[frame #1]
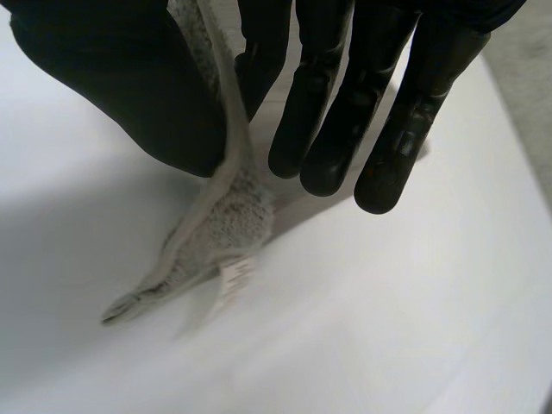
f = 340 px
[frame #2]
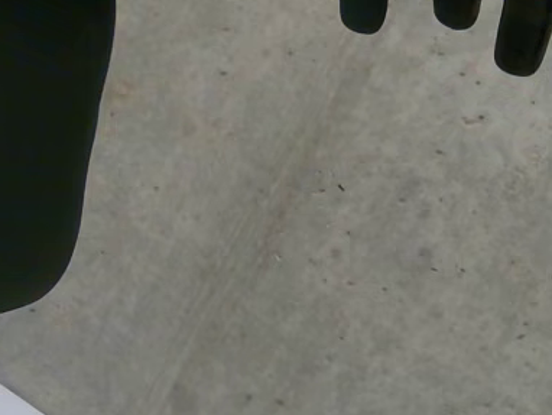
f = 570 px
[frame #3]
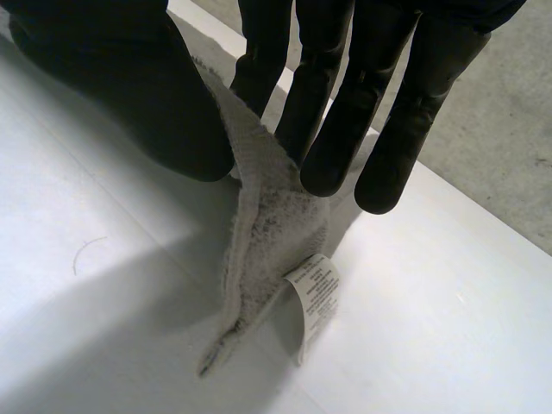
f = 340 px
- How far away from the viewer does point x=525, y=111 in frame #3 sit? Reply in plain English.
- The depth of point x=525, y=111 in frame #3 is 0.516 meters.
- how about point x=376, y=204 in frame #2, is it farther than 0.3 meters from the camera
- Yes
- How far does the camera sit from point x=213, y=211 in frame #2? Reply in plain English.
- The estimated depth of point x=213, y=211 in frame #2 from the camera is 0.729 meters.
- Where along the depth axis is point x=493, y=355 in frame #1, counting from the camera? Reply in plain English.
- The camera sees point x=493, y=355 in frame #1 at a depth of 0.438 meters.
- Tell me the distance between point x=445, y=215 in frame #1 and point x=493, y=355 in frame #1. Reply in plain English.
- A straight line from point x=445, y=215 in frame #1 to point x=493, y=355 in frame #1 would be 0.192 meters long.
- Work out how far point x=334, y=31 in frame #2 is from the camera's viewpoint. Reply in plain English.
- Point x=334, y=31 in frame #2 is at a depth of 0.719 meters.
